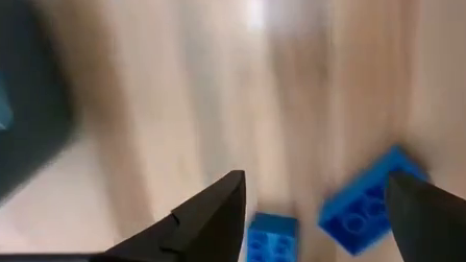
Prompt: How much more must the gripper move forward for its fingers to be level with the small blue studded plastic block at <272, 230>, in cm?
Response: 8.4

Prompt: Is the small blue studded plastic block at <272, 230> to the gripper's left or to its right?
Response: left

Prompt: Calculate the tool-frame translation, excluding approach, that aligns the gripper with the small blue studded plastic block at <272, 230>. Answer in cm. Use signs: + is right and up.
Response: [-1.7, -7.9]

